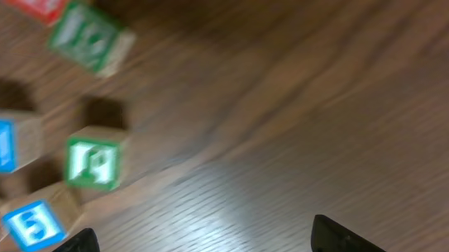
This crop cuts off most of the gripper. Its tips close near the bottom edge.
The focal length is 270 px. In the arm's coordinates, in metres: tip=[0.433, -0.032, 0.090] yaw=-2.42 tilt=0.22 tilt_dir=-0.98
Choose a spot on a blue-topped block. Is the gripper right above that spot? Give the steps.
Blue-topped block: at (32, 224)
Where the gripper would land: (193, 167)
Offset right in the picture ≈ -0.100 m
Offset up in the picture ≈ -0.028 m
Picture right, in the arm's axes = (cos(yaw), sin(yaw)) = (cos(-2.42), sin(-2.42)) = (-0.751, -0.661)
Picture up, in the arm's axes = (-sin(yaw), cos(yaw)) = (0.661, -0.751)
Move = offset right * picture right + offset up * picture up = -0.100 * (-0.751, -0.661) + (-0.028) * (0.661, -0.751) = (0.057, 0.087) m
New position = tip + move = (0.433, -0.032) + (0.057, 0.087) = (0.490, 0.055) m
Distance to move = sqrt(0.057^2 + 0.087^2) = 0.104 m
Lined up (within 0.02 m)? 0.104 >= 0.02, so no
